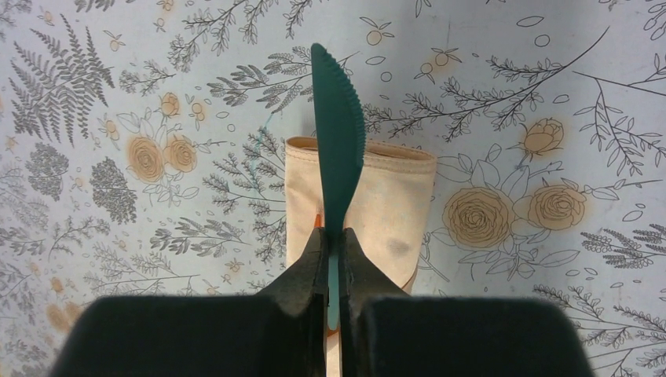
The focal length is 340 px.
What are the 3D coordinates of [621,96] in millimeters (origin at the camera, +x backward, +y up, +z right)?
(-161, 46, 137)

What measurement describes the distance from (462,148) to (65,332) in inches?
19.86

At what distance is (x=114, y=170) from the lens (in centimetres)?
30.1

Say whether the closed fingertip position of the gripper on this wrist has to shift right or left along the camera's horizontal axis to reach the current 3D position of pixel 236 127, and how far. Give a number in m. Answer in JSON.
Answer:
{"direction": "left", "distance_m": 0.071}

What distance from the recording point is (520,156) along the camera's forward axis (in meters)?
0.184

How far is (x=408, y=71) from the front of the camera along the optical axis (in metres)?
0.191

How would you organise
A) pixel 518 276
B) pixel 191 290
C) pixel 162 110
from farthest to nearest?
1. pixel 191 290
2. pixel 162 110
3. pixel 518 276

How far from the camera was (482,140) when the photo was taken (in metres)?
0.188

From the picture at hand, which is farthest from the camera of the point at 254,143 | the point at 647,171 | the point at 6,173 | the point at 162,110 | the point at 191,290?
the point at 6,173

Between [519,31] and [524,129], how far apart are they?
4.9 cm

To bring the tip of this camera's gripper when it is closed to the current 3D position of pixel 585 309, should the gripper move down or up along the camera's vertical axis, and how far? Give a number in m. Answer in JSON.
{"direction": "down", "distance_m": 0.049}

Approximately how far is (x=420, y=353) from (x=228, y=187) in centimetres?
24.8

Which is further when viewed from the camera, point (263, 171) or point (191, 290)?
point (191, 290)

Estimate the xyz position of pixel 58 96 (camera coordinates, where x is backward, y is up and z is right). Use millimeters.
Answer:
(-299, 86, -248)

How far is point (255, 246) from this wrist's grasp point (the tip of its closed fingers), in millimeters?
136

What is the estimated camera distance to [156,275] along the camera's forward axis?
321 mm

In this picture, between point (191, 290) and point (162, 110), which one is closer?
point (162, 110)

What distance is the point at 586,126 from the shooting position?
0.169 meters

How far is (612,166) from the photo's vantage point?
0.557 ft

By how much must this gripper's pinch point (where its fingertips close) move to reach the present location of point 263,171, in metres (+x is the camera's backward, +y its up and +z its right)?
(-0.095, 0.033, -0.051)

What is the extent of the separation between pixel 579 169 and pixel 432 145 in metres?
0.076

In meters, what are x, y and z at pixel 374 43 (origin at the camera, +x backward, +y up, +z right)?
(-0.193, 0.085, 0.022)

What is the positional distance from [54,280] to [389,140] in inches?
16.77

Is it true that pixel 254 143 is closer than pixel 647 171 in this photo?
No

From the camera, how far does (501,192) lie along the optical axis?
0.192 metres

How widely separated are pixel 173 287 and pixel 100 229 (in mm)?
97

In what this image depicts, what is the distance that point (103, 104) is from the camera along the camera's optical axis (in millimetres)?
283
